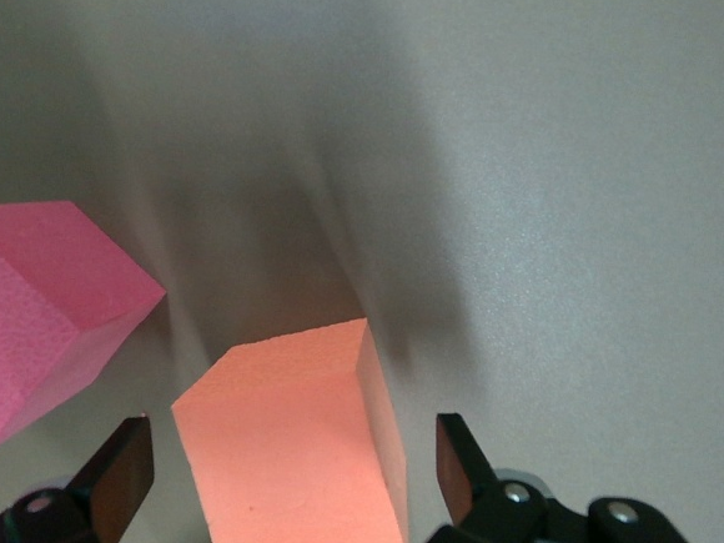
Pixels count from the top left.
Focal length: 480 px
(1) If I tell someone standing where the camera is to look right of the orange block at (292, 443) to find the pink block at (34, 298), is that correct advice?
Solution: no
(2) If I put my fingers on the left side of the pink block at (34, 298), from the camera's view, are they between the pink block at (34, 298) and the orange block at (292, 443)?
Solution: no
